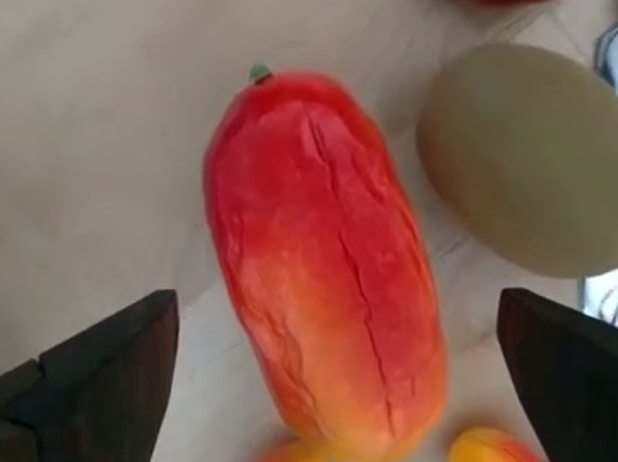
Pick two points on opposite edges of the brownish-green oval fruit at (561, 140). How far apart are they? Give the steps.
Physical size ≈ 4.7 cm
Endpoints: (472, 230), (611, 91)
Size in pixels = √((611 - 472)² + (230 - 91)²) = 197 px
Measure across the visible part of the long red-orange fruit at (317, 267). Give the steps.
Physical size ≈ 4.6 cm
Endpoints: (232, 296), (419, 234)
Size in pixels = √((419 - 232)² + (296 - 234)²) = 197 px
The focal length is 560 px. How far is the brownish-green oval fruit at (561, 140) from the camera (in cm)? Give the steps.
Depth = focal length · physical size / size in pixels = 560 · 4.7 / 197 = 13.4 cm
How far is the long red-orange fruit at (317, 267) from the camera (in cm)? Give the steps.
Depth = focal length · physical size / size in pixels = 560 · 4.6 / 197 = 13.1 cm
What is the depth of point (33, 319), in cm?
19.0
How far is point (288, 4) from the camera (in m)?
0.170
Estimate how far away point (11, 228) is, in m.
0.185
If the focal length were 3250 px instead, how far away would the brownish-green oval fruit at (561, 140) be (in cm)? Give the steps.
Depth = focal length · physical size / size in pixels = 3250 · 4.7 / 197 = 77.5 cm
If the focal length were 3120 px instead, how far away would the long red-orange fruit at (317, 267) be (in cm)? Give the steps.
Depth = focal length · physical size / size in pixels = 3120 · 4.6 / 197 = 72.9 cm
